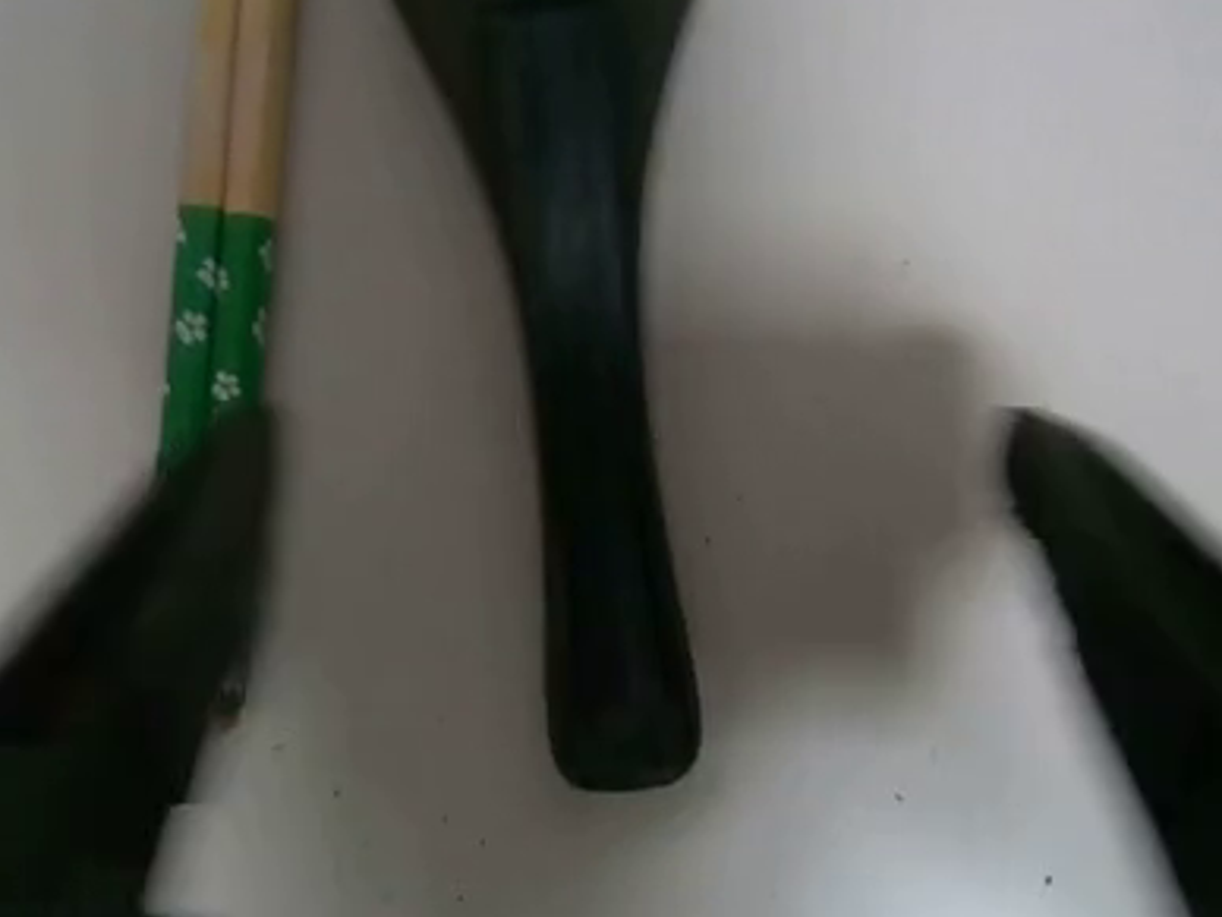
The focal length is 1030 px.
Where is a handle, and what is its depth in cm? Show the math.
Location: (568, 193)
Opposite edges: (548, 1), (631, 787)
Apparent size = √((631 - 548)² + (787 - 1)²) = 790 px
True size ≈ 11.6 cm
Depth = focal length × true size / apparent size = 1030 × 11.6 / 790 = 15.1 cm
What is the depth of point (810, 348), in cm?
16.0
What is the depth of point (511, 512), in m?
0.163
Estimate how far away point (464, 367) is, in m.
0.160
